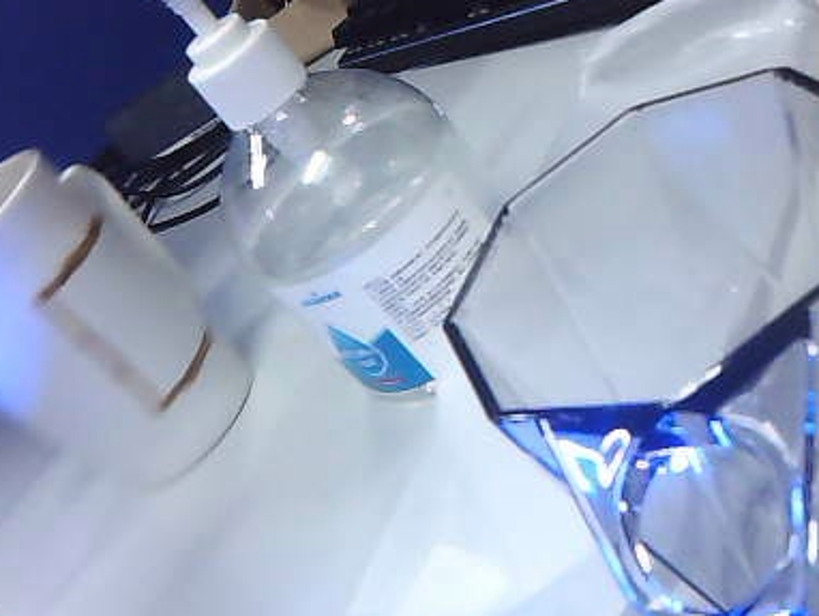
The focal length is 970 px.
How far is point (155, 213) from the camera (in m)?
0.642
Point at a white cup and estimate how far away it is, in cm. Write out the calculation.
Location: (58, 314)
Endpoints: (18, 420), (143, 225)
Span in pixels = √((143 - 18)² + (420 - 225)²) = 232 px
Actual span ≈ 8.7 cm
Depth = focal length × actual span / span in pixels = 970 × 8.7 / 232 = 36.4 cm
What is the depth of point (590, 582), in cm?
24.8
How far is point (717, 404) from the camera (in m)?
0.130
